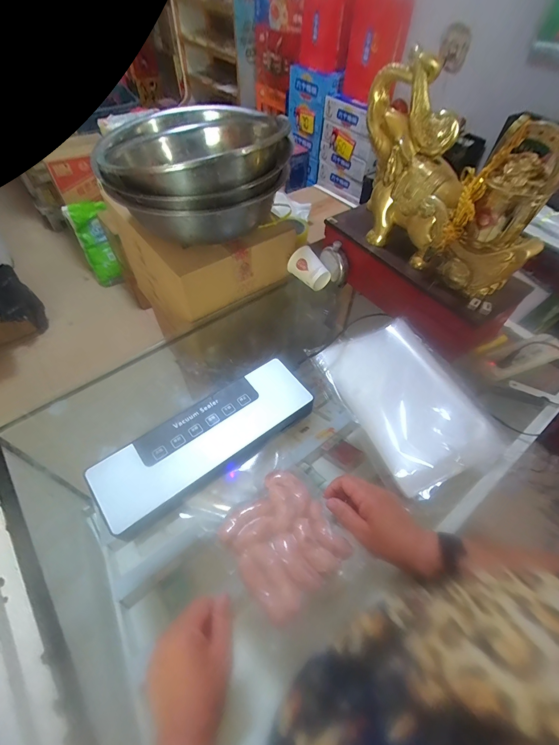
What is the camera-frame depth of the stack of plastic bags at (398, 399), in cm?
59.0
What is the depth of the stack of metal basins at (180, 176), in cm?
68.1
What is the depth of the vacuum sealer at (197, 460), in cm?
52.3
